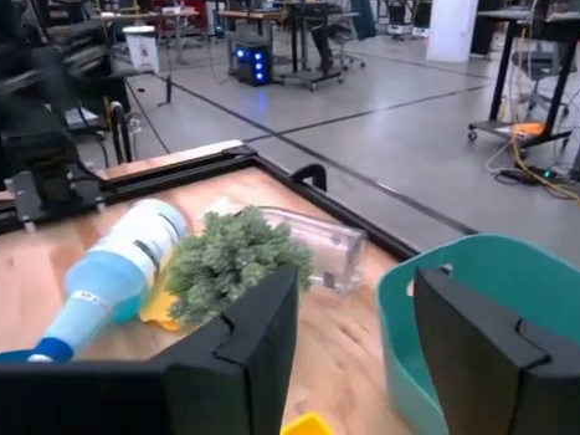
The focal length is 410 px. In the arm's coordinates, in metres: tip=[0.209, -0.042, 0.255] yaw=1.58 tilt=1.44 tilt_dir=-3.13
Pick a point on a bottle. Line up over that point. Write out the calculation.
Bottle: at (111, 277)
Going straight down, the gripper lands: below the picture
Gap right in the picture ~ -0.240 m
Gap up in the picture ~ 0.267 m
Picture right, in the arm's axes = (cos(yaw), sin(yaw)) = (cos(1.58), sin(1.58)) = (-0.009, 1.000)
Picture up, in the arm's axes = (-sin(yaw), cos(yaw)) = (-1.000, -0.009)
Move = gap right * picture right + gap up * picture up = -0.240 * (-0.009, 1.000) + 0.267 * (-1.000, -0.009) = (-0.265, -0.242) m
New position = tip + move = (0.209, -0.042) + (-0.265, -0.242) = (-0.056, -0.284) m
Length of the move = sqrt((-0.265)**2 + (-0.242)**2) = 0.359 m
Lined up to begin with (within 0.02 m)? 0.359 >= 0.02, so no
